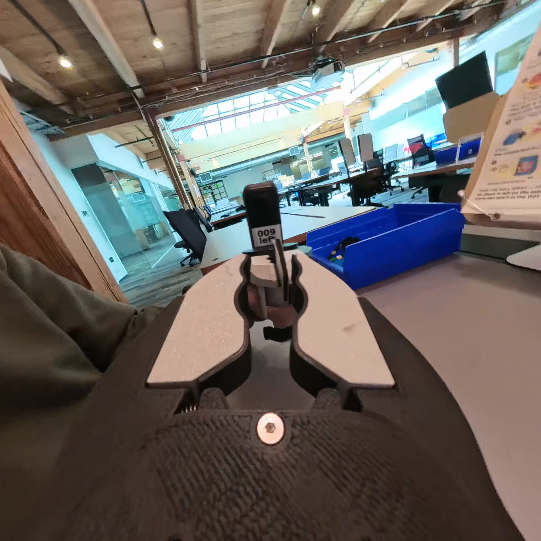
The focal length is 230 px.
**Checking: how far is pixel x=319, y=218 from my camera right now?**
106.3 centimeters.

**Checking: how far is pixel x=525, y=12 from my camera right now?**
426.5 centimeters.

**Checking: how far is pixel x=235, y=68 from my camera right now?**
442.8 centimeters.

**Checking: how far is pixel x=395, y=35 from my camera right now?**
485.3 centimeters.

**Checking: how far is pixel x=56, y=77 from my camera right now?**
345.9 centimeters.

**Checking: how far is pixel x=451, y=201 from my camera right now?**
246.6 centimeters.

